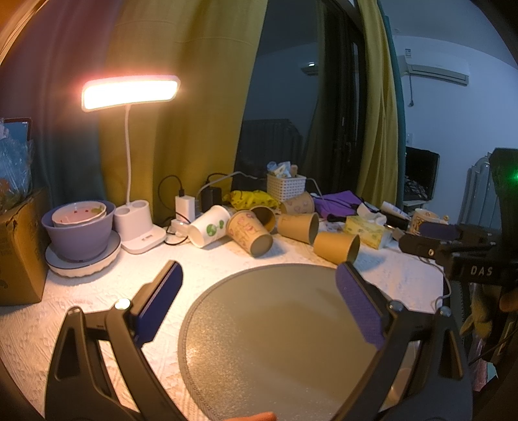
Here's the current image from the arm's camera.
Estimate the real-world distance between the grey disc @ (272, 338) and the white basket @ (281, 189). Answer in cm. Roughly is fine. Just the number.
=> 42
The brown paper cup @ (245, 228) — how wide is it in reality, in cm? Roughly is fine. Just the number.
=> 6
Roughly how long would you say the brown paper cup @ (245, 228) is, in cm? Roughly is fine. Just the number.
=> 10
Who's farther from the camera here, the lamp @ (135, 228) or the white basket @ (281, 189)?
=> white basket
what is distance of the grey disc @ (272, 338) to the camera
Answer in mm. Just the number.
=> 204
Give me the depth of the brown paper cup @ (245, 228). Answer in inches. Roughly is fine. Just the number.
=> 15
